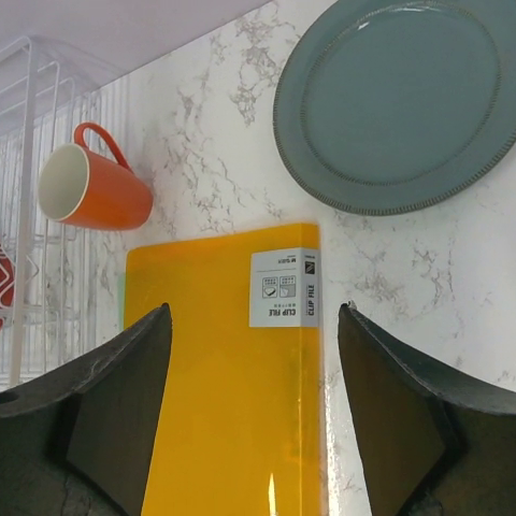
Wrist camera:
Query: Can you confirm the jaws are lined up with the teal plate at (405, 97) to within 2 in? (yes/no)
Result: No.
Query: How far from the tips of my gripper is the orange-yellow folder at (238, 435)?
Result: 10.9 in.
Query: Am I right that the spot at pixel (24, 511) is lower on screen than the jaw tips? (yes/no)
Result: Yes.
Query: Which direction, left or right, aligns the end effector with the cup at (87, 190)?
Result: Left, judging by the image.
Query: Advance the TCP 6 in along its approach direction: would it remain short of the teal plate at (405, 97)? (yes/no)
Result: Yes.
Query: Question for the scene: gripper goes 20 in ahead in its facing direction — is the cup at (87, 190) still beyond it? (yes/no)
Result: No.
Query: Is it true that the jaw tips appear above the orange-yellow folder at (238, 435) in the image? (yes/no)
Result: Yes.
